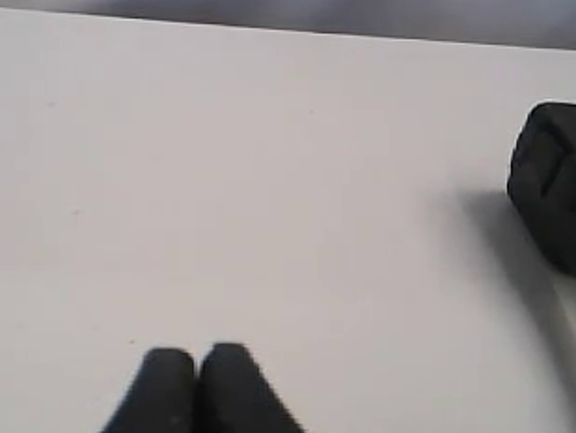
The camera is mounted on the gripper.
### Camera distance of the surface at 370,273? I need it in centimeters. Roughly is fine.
~45 centimeters

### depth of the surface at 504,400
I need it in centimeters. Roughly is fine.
~39 centimeters

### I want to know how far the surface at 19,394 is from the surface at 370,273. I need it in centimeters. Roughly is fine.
~18 centimeters

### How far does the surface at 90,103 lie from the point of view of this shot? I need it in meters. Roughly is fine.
~0.56 meters

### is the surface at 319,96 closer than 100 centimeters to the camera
Yes

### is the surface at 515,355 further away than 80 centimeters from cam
No

